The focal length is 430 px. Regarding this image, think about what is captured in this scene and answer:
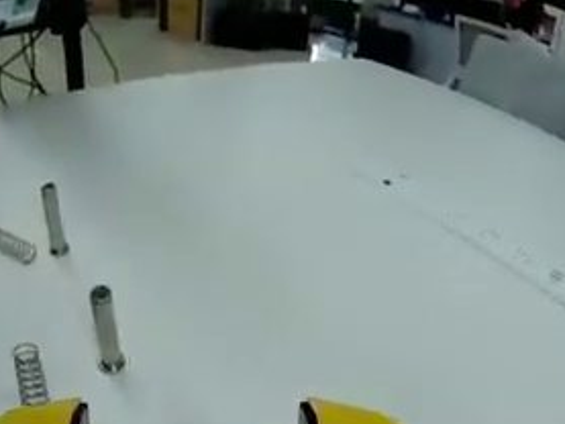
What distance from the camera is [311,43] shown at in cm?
524.4

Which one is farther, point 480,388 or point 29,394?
point 480,388

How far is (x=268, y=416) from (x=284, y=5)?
535.3 centimetres

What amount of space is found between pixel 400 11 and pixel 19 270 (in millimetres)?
4578

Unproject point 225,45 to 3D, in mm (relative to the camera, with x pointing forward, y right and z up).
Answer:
(4769, -599, 1942)

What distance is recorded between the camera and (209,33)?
466.1cm

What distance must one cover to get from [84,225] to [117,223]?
0.094 feet

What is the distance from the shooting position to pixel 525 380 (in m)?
0.26

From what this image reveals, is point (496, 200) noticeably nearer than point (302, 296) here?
No

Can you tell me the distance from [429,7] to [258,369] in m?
4.80

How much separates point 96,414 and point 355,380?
0.493ft

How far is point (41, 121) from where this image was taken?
21.10 inches

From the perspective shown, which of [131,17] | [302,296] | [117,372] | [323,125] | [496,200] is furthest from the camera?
[131,17]

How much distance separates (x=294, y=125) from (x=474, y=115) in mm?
477

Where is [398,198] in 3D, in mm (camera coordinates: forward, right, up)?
(458, 127, 14)

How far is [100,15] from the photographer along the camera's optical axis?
5.08 m

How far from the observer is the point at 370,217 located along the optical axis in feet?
1.36

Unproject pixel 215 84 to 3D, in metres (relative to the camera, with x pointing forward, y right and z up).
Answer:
(0.753, -0.115, 0.231)

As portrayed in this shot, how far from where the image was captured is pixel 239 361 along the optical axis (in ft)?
0.81

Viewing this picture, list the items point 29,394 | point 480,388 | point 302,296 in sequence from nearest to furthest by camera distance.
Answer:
point 29,394 < point 480,388 < point 302,296

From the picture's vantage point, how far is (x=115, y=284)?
284mm

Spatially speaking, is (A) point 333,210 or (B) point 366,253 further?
(A) point 333,210

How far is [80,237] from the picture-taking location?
0.32 meters
